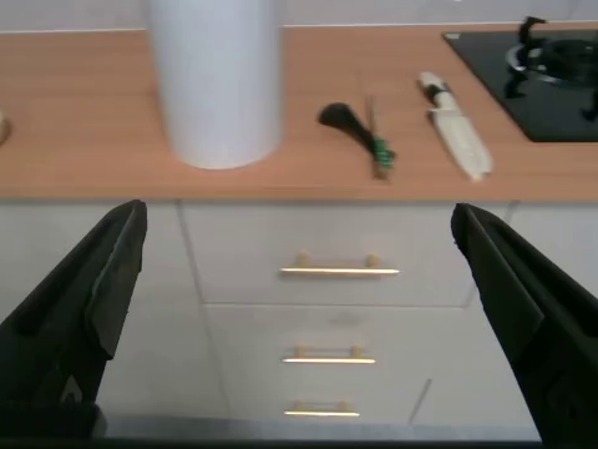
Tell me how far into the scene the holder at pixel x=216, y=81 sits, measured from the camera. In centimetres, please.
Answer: In camera coordinates, the holder at pixel x=216, y=81 has a depth of 38.8 centimetres.
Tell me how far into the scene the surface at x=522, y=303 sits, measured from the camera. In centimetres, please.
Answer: In camera coordinates, the surface at x=522, y=303 has a depth of 8.9 centimetres.
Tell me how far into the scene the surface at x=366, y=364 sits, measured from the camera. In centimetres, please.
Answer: In camera coordinates, the surface at x=366, y=364 has a depth of 69.5 centimetres.
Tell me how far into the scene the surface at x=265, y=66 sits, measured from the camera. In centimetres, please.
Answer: In camera coordinates, the surface at x=265, y=66 has a depth of 40.5 centimetres.
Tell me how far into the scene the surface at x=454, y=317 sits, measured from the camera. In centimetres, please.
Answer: In camera coordinates, the surface at x=454, y=317 has a depth of 60.1 centimetres.
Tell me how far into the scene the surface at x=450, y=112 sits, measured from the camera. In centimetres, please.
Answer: In camera coordinates, the surface at x=450, y=112 has a depth of 52.2 centimetres.
